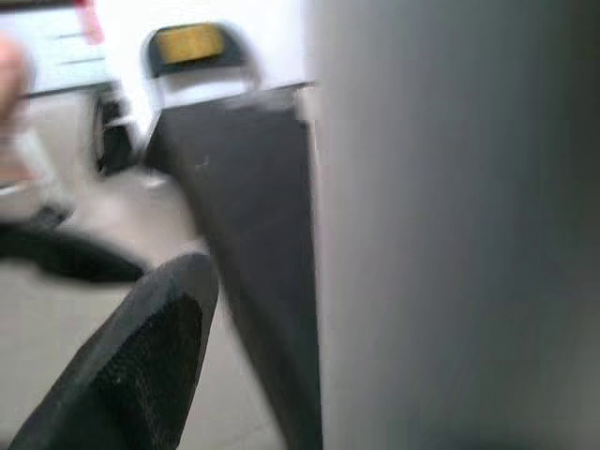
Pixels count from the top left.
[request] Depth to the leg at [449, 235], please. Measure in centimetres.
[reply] 4.5
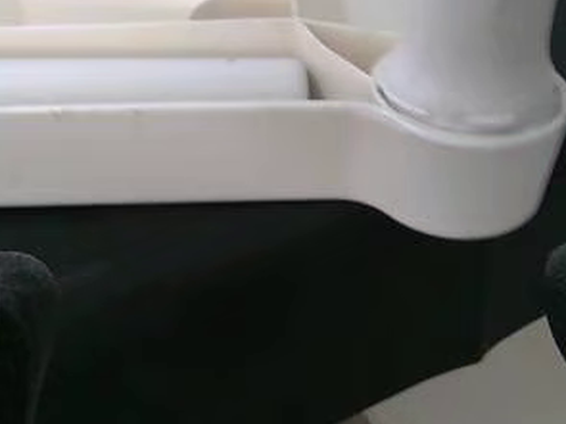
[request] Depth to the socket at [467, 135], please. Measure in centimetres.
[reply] 23.1
